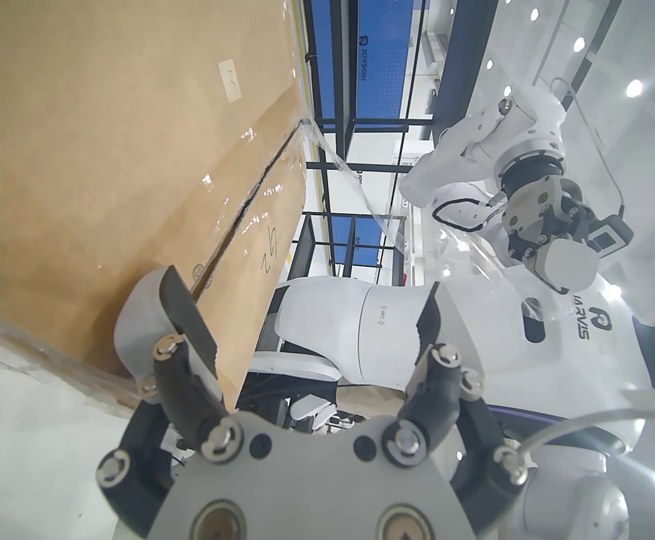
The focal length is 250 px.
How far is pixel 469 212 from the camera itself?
1.143 feet

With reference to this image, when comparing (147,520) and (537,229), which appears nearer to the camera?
(147,520)

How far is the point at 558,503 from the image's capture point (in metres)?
0.256

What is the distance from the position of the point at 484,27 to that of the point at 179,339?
839mm

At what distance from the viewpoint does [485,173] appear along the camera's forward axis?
1.133ft

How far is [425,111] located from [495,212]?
3437mm

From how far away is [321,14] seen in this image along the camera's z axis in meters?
2.019

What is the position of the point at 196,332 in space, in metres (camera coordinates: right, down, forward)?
(-0.044, 0.022, 0.093)

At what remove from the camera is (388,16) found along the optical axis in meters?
2.026

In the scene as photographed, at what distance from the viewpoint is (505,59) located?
142.60 inches

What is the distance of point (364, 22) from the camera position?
6.862 ft

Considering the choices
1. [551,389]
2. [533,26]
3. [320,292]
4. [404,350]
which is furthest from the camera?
[533,26]

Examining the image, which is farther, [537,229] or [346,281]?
[346,281]

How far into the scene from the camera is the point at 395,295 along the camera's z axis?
487mm

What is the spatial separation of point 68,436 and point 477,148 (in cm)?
59.4

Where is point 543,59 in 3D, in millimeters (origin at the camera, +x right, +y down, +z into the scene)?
(3262, -3055, 3048)

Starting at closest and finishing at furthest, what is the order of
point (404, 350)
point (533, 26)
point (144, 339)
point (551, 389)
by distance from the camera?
point (144, 339) < point (551, 389) < point (404, 350) < point (533, 26)

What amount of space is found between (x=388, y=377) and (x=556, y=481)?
0.264 meters

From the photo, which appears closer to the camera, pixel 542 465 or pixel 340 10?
pixel 542 465

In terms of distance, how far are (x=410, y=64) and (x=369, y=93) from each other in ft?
1.546

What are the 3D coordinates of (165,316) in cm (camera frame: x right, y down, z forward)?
(-5.2, 1.5, 8.5)

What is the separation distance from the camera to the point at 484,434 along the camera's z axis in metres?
0.069

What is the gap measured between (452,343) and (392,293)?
0.426m
